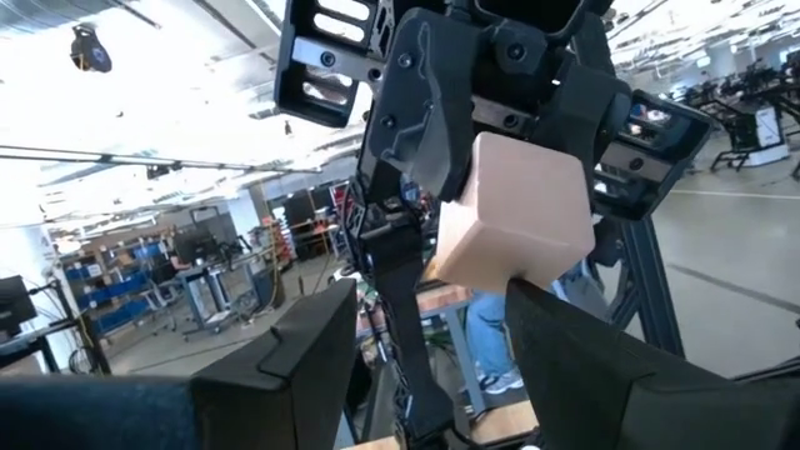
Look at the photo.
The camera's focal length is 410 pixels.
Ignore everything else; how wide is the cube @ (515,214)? 4.0 centimeters
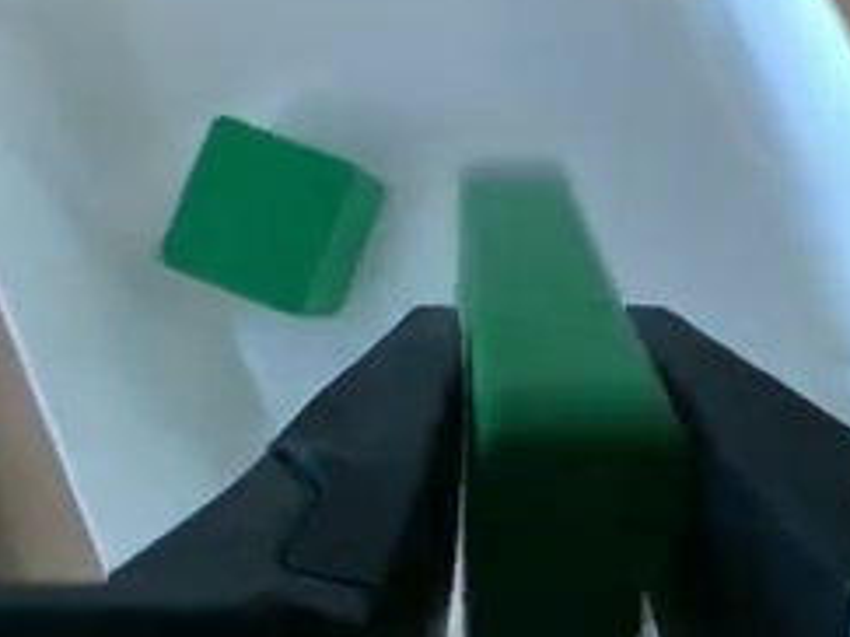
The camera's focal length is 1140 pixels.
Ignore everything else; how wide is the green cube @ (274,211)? 3.8 centimeters
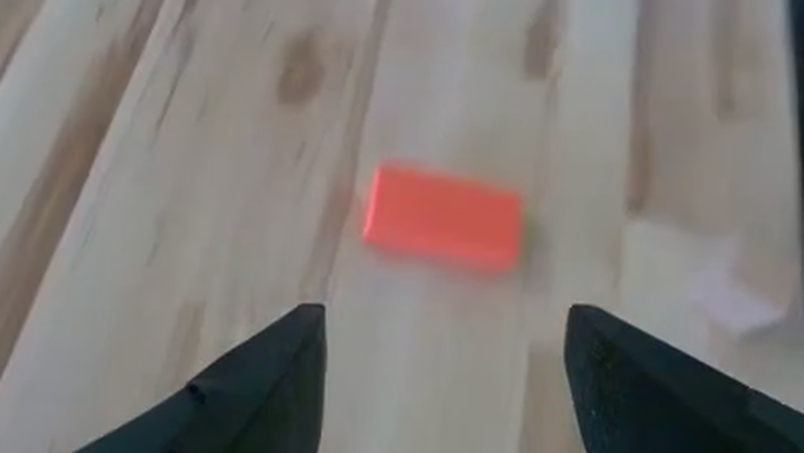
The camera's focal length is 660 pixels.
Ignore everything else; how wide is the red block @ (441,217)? 3.6 centimeters
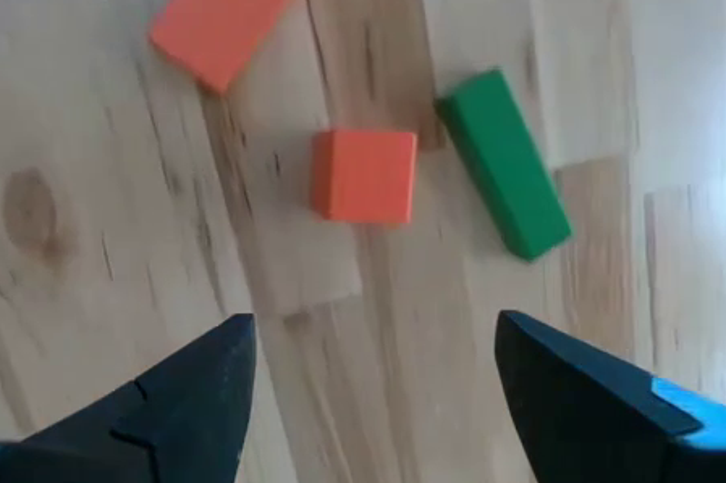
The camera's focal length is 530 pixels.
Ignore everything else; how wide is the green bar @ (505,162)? 2.7 centimeters
